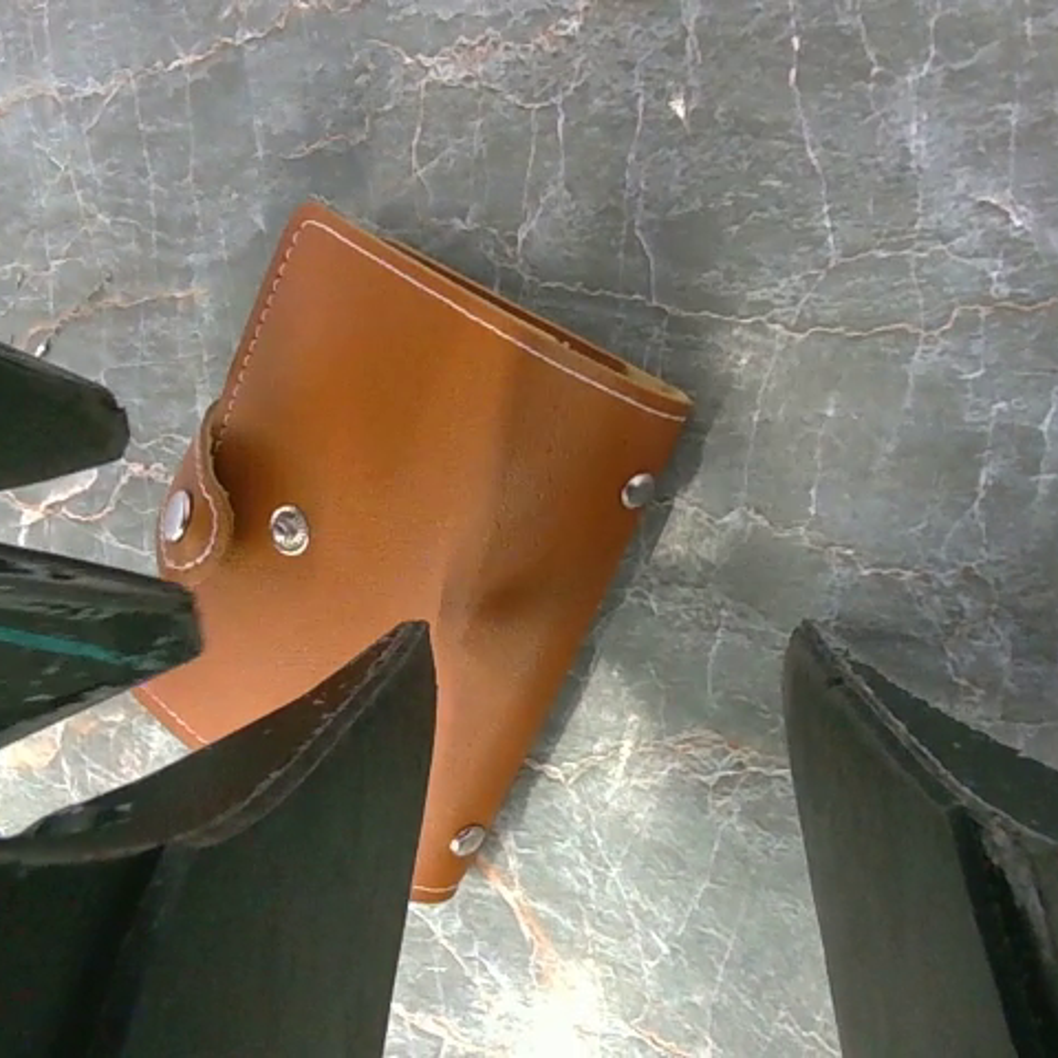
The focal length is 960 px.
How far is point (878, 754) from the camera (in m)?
0.10
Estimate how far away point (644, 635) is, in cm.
16.6
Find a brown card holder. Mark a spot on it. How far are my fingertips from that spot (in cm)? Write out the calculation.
Where the fingertips would meet: at (608, 640), depth ~ 15.0 cm
Brown card holder: at (433, 450), depth ~ 15.6 cm
Forward = object depth - fingertip depth = 15.6 - 15.0 = 0.6 cm
Right of the fingertips ~ -2.9 cm
Down from the fingertips ~ -3.0 cm
Total distance = sqrt(forward**2 + right**2 + down**2) = sqrt(0.6**2 + (-2.9)**2 + (-3.0)**2) = 4.2 cm
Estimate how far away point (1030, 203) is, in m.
0.13
